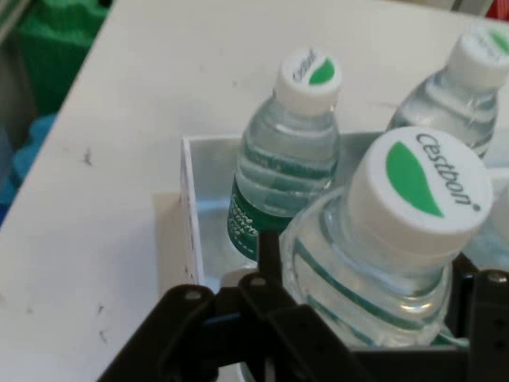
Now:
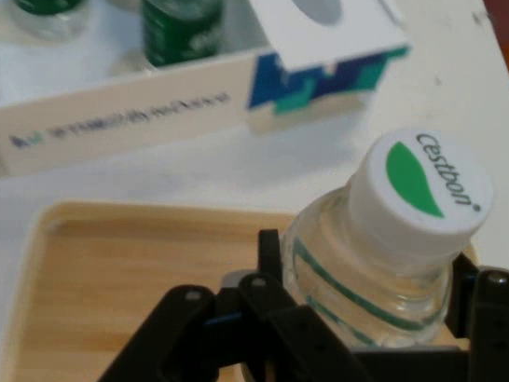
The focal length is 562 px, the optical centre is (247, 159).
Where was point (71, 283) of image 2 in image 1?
out of view
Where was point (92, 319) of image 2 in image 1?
out of view
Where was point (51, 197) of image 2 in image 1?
out of view
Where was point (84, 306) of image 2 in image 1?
out of view
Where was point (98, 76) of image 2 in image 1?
hidden
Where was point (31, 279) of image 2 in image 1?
out of view
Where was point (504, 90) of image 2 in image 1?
out of view
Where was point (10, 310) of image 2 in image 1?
out of view
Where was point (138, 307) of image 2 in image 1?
out of view
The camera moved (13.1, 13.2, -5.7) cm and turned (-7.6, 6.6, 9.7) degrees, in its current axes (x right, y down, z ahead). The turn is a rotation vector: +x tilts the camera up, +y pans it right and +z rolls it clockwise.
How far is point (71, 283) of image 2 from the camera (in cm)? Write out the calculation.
Same point in image 1: out of view, so can't triangulate
Depth by eye ≈ 36.7 cm
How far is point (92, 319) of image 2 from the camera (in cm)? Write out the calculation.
Same point in image 1: out of view, so can't triangulate
Depth by eye ≈ 35.6 cm
